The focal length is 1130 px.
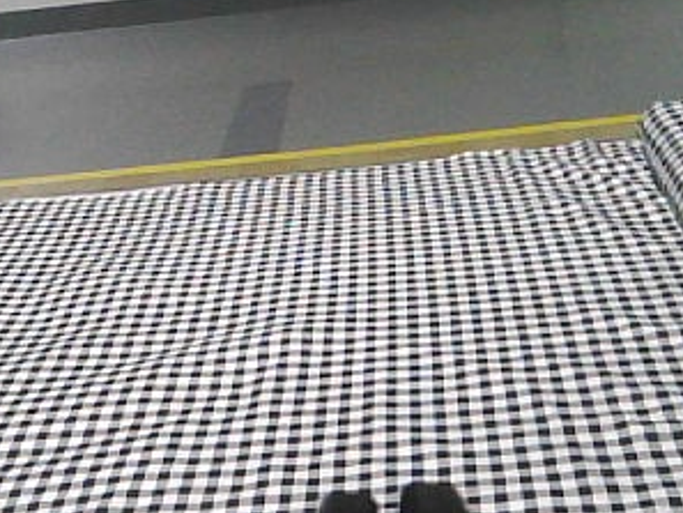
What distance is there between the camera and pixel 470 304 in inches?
43.06

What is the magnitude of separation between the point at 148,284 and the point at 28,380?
0.20 meters

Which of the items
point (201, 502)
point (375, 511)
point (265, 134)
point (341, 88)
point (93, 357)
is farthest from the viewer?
point (341, 88)

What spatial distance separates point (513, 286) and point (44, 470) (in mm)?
475

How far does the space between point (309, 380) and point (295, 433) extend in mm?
81

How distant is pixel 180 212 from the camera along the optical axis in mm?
1424

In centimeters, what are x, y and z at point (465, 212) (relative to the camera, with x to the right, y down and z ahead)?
(14.4, -5.0, 130.6)

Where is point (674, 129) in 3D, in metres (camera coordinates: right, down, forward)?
(0.386, -0.146, 1.306)

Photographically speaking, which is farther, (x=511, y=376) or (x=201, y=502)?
(x=511, y=376)

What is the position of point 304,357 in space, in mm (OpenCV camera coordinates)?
(-33, 94, 1043)

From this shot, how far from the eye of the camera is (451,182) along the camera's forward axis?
4.577ft

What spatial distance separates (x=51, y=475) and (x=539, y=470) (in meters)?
0.38

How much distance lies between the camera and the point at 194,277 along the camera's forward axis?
123.6 cm

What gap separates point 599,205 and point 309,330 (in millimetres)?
385

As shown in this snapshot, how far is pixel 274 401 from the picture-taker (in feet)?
3.22

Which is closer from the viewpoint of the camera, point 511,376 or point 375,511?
point 375,511

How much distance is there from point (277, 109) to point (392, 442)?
2529 millimetres

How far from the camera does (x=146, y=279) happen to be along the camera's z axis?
4.081 ft

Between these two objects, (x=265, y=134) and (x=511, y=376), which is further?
(x=265, y=134)

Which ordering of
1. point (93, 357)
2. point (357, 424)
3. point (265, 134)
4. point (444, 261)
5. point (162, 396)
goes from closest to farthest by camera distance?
point (357, 424) → point (162, 396) → point (93, 357) → point (444, 261) → point (265, 134)

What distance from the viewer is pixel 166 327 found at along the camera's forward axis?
113.0 centimetres

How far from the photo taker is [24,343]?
113.0 cm

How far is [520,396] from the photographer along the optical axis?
0.94 m
